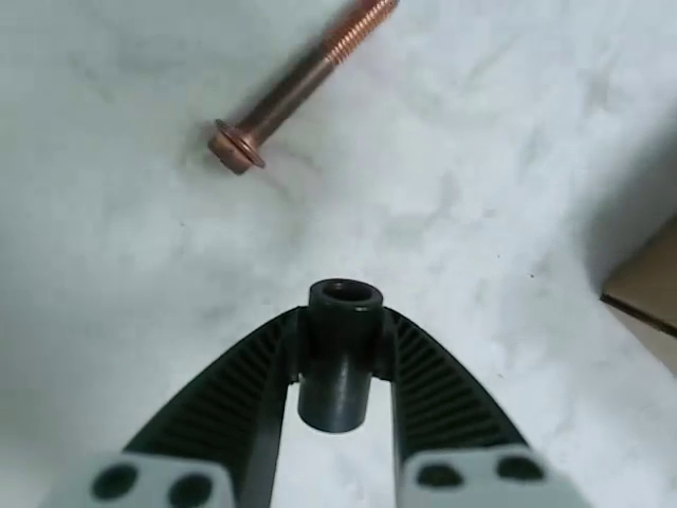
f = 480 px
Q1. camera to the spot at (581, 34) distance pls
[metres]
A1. Roughly 0.153 metres.

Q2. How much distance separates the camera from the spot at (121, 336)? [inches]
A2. Roughly 6.4 inches.

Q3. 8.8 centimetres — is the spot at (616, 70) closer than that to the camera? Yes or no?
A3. No.

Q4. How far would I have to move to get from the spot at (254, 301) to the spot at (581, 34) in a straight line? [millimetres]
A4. Roughly 137 millimetres.

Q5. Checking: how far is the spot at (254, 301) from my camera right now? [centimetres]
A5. Roughly 16.2 centimetres.

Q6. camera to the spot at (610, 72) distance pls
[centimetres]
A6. Roughly 15.6 centimetres.

